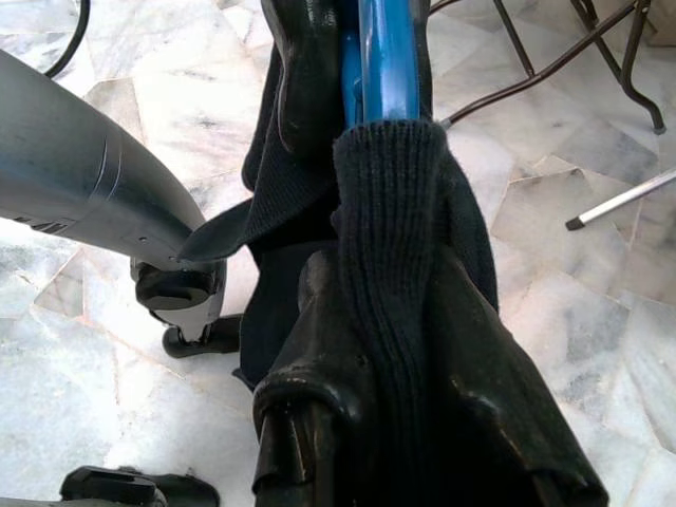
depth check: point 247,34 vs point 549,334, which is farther Point 247,34.
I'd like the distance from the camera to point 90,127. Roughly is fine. 270 mm.
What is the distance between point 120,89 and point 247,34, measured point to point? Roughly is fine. 351 mm.
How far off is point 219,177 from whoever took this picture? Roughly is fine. 911 mm.
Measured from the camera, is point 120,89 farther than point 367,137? Yes.
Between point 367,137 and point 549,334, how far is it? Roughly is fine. 935 mm.
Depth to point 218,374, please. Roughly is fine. 792 mm.
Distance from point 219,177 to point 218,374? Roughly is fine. 405 mm.
